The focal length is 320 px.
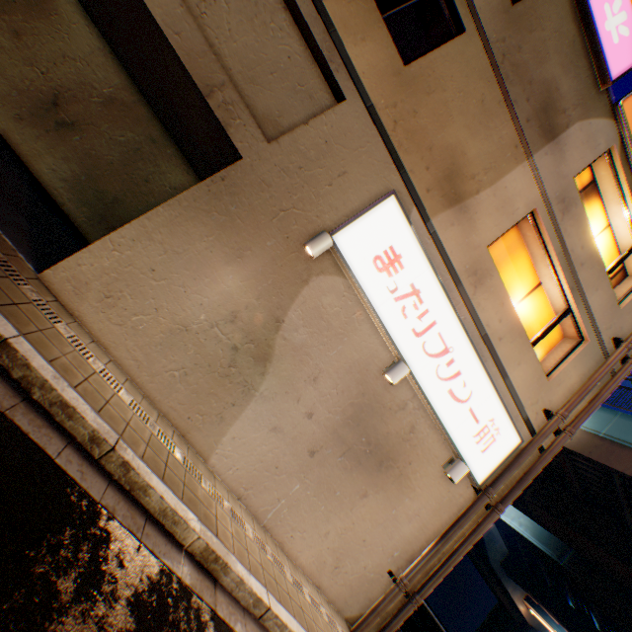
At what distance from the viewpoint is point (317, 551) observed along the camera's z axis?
5.91 meters

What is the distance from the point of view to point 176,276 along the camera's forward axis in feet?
15.6

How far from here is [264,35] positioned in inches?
203

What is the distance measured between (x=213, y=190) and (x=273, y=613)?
5.74 metres

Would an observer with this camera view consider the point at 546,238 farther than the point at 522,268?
No

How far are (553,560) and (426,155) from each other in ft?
74.3

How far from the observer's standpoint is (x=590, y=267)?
7.73m

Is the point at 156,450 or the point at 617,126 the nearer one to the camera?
the point at 156,450

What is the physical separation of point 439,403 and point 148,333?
5392mm

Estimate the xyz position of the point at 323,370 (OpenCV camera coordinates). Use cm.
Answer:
(13, 98, 565)

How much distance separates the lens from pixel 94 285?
4418 mm

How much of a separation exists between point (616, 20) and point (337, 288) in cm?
887

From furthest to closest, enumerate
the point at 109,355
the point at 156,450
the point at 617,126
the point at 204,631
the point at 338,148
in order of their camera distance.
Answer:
the point at 617,126, the point at 338,148, the point at 109,355, the point at 156,450, the point at 204,631

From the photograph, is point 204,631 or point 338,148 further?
point 338,148

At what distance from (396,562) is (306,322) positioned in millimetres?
5405

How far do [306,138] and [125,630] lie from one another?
19.9 ft

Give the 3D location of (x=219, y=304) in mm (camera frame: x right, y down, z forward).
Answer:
(-1519, -179, 4984)

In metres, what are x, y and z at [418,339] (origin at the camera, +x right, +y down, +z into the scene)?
(1.93, 0.44, 5.98)

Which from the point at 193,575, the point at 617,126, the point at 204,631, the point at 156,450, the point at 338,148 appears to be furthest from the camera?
the point at 617,126

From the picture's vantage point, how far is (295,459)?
5613mm

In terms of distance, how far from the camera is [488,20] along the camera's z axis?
20.3 feet

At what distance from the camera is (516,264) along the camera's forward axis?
7.72 meters

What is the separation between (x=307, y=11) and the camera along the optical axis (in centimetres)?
506
